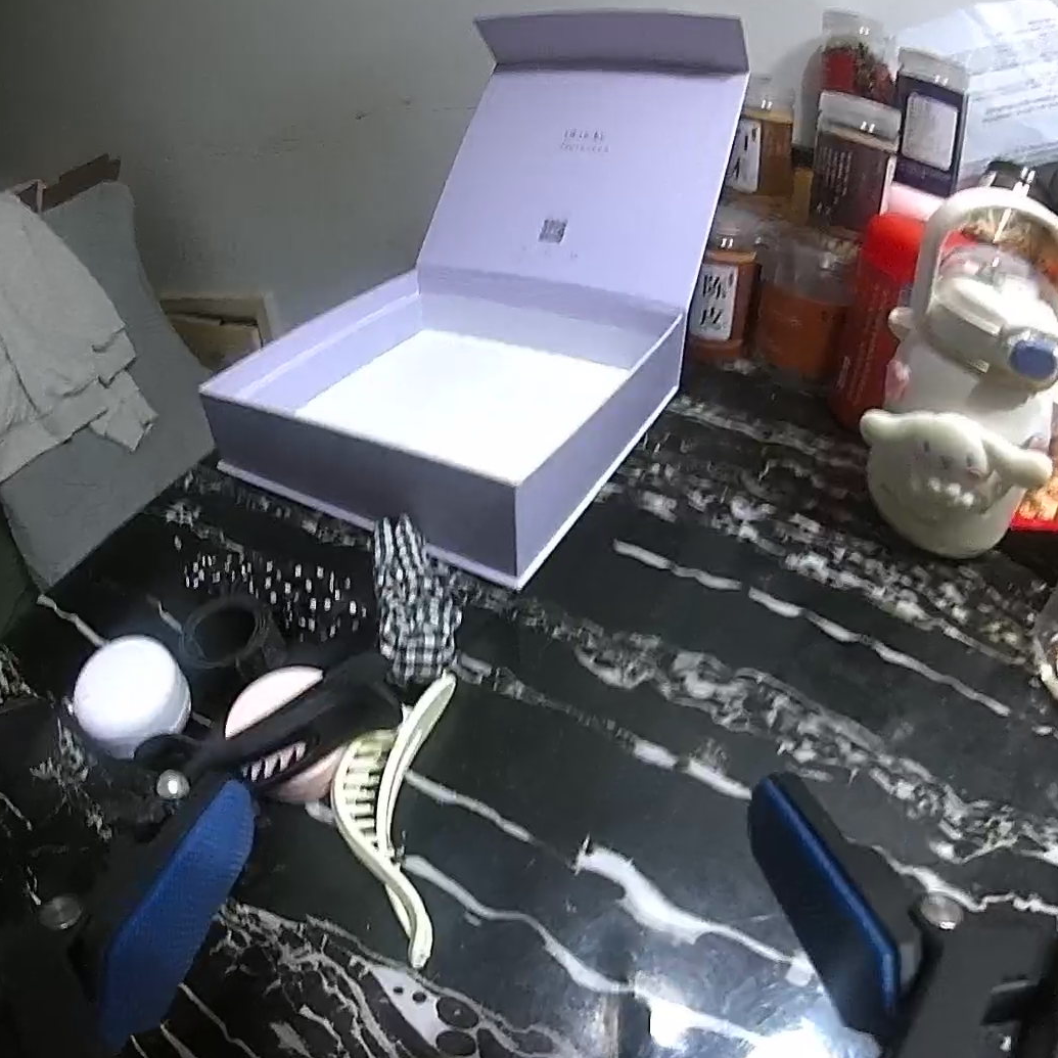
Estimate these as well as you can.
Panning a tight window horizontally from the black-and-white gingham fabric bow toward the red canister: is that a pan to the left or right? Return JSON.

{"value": "right"}

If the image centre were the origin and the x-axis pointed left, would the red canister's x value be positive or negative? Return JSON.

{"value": "negative"}

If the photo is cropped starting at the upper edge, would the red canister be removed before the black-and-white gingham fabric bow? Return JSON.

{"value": "yes"}

